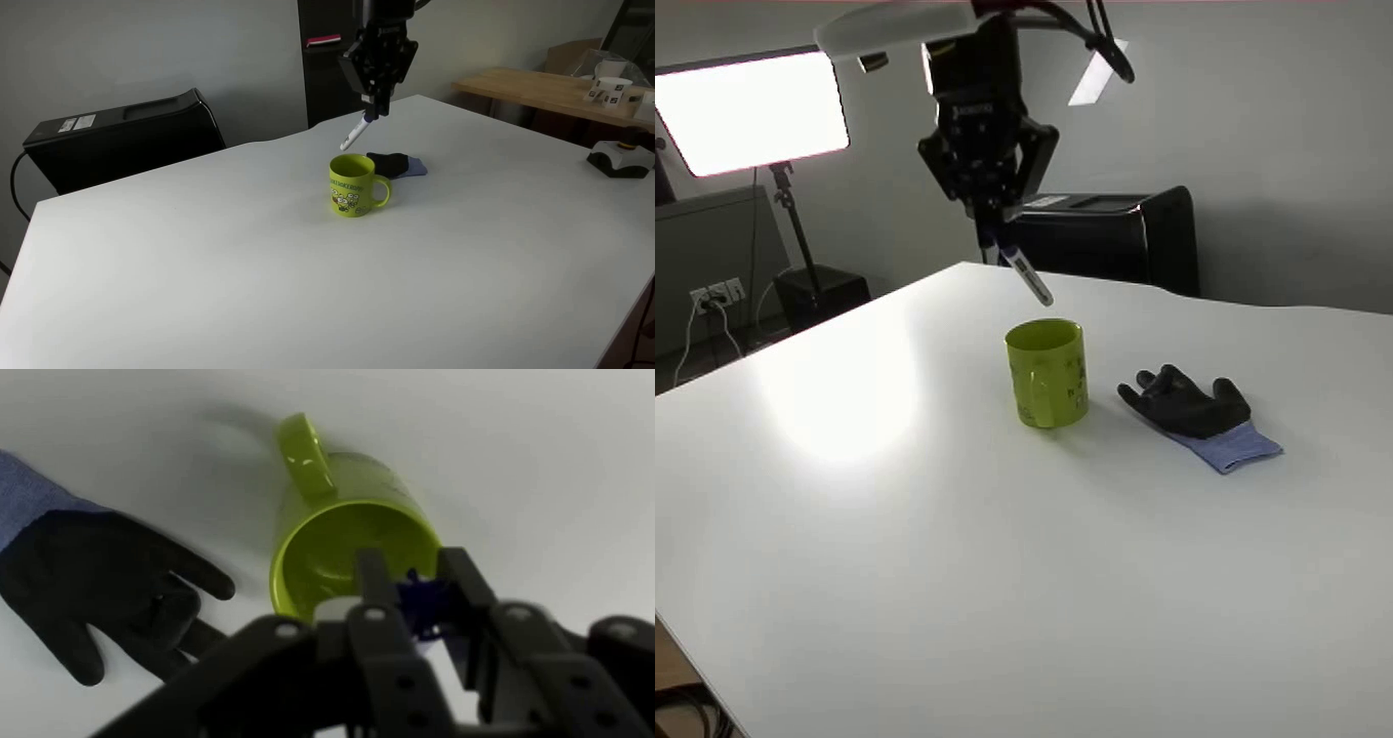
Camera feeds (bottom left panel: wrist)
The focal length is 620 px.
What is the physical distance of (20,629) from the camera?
0.401 meters

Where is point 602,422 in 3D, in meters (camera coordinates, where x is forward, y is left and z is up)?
(0.370, -0.162, 0.077)

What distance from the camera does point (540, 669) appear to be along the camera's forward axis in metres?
0.105

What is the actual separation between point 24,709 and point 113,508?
163 mm

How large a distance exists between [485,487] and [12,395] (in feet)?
0.923

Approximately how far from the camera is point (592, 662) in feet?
0.351

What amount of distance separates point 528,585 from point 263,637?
0.323m

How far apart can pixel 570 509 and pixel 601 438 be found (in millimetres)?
46

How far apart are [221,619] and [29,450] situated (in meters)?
0.155

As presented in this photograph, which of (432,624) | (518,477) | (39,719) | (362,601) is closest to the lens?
(362,601)

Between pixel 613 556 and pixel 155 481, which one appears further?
pixel 613 556

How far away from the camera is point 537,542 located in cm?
39.8

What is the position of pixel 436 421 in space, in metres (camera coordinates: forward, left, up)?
(0.364, -0.064, 0.078)

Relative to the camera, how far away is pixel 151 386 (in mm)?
346

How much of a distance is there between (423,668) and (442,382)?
28.1 cm

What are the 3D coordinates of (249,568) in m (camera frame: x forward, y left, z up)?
(0.393, 0.050, -0.009)

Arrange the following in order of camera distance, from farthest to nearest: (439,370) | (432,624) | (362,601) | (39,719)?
(39,719), (439,370), (432,624), (362,601)

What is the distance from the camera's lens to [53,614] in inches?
14.87

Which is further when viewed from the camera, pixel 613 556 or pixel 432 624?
pixel 613 556

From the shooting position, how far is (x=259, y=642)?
117 mm

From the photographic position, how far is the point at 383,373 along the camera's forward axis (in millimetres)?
351

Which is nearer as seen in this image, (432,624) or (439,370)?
(432,624)

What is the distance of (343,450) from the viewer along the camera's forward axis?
366 mm
